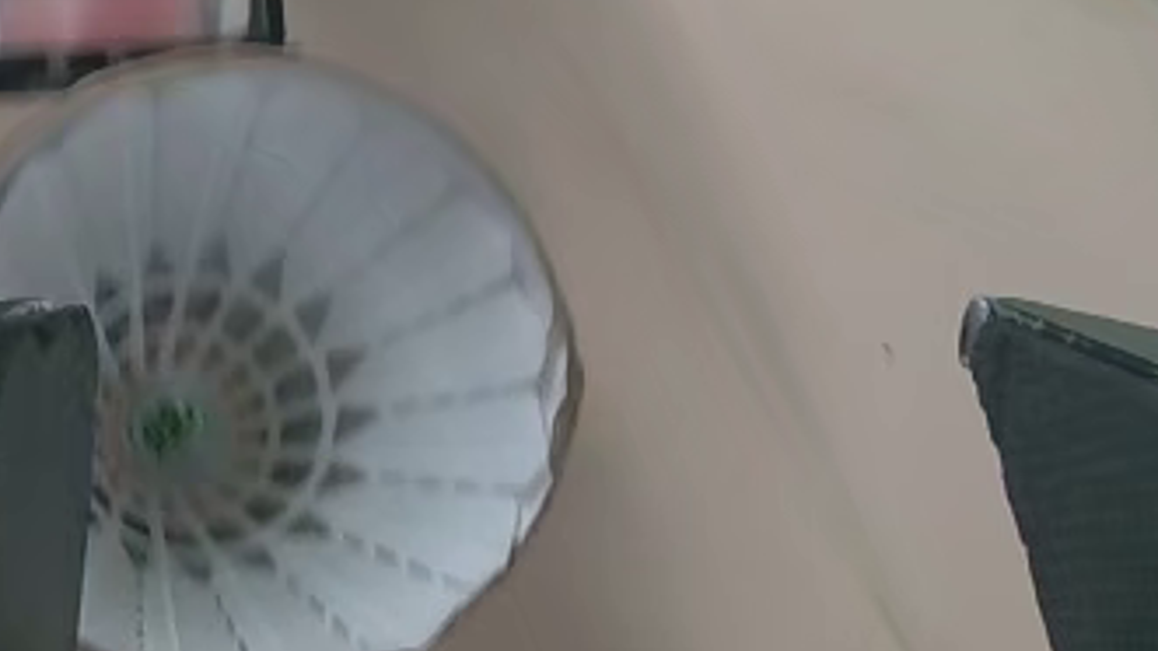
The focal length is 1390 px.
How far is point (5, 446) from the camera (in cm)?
7.8
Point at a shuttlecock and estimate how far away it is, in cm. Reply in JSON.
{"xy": [278, 362], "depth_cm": 16.5}
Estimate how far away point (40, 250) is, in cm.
14.4
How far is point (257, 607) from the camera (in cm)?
15.8
